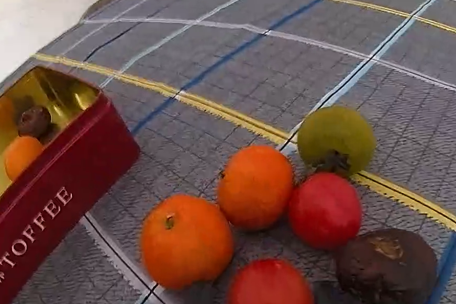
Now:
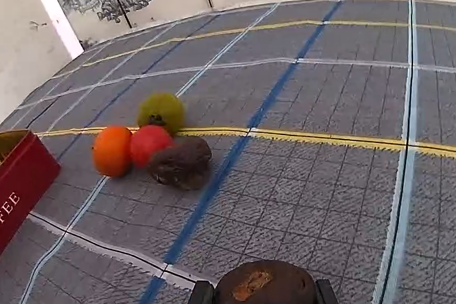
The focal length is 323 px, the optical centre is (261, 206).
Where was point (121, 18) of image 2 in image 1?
out of view
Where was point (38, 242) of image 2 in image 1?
[97, 283]
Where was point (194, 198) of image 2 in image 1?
out of view
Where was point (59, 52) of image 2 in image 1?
out of view
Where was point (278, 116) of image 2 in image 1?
out of view
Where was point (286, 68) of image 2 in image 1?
out of view
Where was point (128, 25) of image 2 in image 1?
out of view
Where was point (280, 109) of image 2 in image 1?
out of view
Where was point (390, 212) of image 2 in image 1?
out of view
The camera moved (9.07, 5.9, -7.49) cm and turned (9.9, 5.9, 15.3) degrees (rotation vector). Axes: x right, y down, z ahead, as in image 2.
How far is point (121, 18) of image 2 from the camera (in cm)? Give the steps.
In image 1: out of view, so can't triangulate
Depth by eye ≈ 125.0 cm
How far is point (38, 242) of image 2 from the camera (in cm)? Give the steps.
In image 1: (97, 283)
Lens distortion: too large to triangulate
Depth by eye ≈ 20.1 cm
